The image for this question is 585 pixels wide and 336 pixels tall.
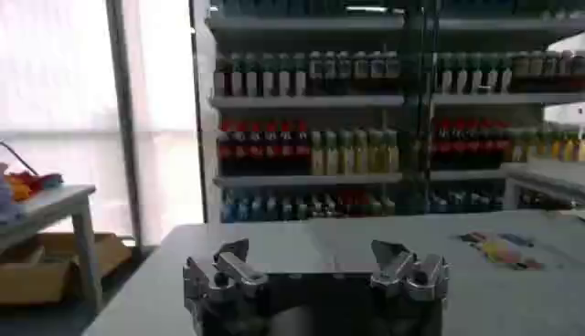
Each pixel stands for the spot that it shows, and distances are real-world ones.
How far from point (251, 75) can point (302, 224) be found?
918 mm

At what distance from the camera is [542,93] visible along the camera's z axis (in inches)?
58.78

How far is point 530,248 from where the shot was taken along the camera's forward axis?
1.689 feet

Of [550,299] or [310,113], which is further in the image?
[310,113]

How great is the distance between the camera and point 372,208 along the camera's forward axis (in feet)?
4.779

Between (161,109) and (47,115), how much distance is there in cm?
72.8

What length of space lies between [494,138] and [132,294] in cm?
163.0

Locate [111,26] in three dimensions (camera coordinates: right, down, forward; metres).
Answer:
(-1.102, -0.881, 1.815)

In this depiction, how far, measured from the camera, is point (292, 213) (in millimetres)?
1448

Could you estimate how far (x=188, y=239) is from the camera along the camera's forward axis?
577mm

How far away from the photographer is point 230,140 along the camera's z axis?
4.563 feet

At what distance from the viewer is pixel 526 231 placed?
58.4 cm

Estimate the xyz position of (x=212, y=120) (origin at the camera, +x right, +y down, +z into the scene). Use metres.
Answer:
(-0.382, -0.245, 1.424)

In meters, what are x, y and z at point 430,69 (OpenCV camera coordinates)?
(0.570, -0.426, 1.252)

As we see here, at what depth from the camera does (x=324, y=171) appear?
1424mm

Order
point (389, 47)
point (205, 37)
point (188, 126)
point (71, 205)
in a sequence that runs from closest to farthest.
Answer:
point (71, 205), point (205, 37), point (389, 47), point (188, 126)

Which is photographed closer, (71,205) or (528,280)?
(528,280)

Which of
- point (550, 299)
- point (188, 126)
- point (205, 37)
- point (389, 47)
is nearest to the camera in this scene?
point (550, 299)

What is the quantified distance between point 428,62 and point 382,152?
426 millimetres

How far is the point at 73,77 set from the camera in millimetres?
1884

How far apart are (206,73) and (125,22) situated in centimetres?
93.7

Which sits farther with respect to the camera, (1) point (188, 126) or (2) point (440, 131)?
(1) point (188, 126)

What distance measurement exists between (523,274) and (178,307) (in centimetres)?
48.2
